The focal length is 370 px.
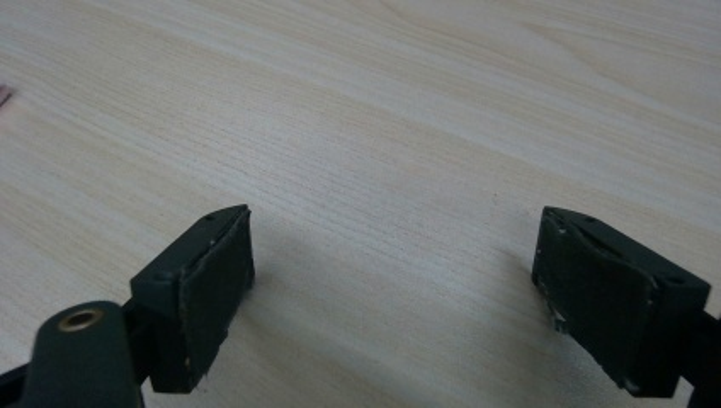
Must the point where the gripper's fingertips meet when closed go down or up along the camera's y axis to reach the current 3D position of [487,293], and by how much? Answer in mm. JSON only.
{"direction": "down", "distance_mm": 19}

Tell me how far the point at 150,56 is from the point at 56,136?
4.6 centimetres

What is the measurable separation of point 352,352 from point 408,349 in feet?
0.05

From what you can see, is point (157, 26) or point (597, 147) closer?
point (597, 147)

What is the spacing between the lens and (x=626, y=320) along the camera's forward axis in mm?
64

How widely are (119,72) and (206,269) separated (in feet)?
0.39

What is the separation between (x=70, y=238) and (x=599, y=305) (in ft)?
0.46

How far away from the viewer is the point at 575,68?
14.4cm

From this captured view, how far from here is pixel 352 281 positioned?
10.5 cm

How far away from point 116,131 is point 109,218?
0.04 metres

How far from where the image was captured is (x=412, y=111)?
0.13 m

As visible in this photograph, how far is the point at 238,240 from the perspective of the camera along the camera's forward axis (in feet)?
0.27

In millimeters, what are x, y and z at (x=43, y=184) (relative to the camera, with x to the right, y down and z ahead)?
(-103, -6, 120)

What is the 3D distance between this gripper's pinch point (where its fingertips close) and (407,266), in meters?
0.01

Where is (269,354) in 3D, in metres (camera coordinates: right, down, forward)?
(-0.023, 0.039, 0.096)

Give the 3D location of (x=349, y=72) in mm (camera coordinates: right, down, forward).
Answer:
(-4, -51, 144)

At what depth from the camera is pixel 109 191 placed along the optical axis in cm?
11.9

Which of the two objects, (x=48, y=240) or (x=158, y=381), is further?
(x=48, y=240)

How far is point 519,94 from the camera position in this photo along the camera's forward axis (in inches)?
5.44

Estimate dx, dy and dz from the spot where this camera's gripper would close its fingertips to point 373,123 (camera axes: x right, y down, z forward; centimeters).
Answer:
(-0.4, -3.5, 1.9)

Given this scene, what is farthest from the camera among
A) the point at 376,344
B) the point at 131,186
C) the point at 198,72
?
the point at 198,72

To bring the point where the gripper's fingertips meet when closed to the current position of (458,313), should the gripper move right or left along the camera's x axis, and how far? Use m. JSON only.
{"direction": "right", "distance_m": 0.018}

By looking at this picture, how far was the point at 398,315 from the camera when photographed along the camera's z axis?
0.10 m

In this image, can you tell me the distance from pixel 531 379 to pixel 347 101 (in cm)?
10.5

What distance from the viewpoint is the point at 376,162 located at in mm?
124

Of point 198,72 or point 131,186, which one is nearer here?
point 131,186

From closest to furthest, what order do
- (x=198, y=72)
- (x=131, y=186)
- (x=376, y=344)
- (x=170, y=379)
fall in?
(x=170, y=379) < (x=376, y=344) < (x=131, y=186) < (x=198, y=72)
